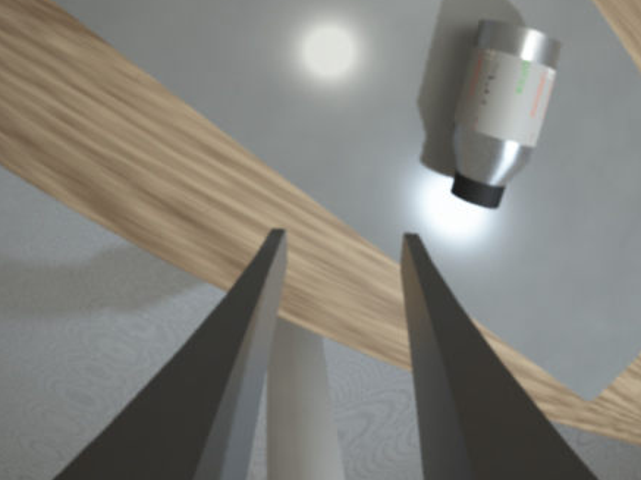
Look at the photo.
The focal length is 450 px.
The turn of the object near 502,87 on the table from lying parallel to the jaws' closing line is 79°.
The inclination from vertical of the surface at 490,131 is 56°.
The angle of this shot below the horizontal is 64°.
